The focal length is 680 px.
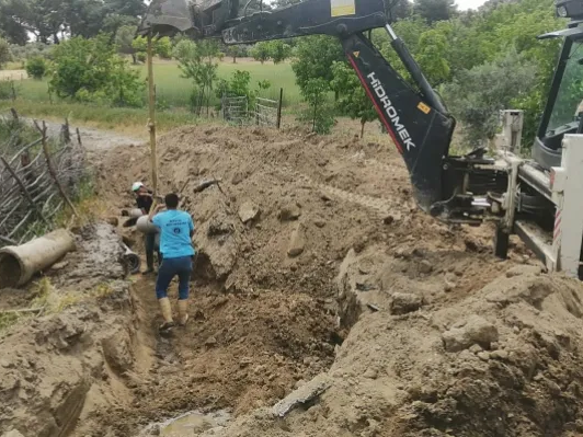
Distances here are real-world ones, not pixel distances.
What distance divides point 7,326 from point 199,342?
2.06m

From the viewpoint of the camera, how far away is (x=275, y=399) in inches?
225

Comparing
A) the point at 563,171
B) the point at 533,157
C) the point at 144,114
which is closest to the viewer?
the point at 563,171

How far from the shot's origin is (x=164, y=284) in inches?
319

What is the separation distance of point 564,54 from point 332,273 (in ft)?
11.6

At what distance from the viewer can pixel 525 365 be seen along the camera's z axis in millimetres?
4149

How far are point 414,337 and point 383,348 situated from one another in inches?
9.3

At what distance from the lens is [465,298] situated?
5.64 meters

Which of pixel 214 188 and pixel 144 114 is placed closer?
pixel 214 188

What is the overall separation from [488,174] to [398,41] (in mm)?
1794

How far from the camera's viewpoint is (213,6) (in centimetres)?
786

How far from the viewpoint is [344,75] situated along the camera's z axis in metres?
19.0

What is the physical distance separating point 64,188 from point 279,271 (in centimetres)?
503

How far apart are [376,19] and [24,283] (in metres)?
5.06

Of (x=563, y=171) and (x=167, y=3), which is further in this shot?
(x=167, y=3)

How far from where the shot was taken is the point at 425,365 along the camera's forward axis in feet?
14.1

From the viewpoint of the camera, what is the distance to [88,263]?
840 centimetres

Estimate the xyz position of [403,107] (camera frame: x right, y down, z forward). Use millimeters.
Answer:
(1246, -1230, 7587)

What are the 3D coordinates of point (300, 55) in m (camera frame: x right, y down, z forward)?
(0.30, -5.24, 21.79)

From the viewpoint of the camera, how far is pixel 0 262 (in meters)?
8.13

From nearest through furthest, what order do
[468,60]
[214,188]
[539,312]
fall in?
[539,312] < [214,188] < [468,60]

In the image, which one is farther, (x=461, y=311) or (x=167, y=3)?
(x=167, y=3)

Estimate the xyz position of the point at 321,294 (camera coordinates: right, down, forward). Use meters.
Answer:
(0.35, 0.89, 7.99)
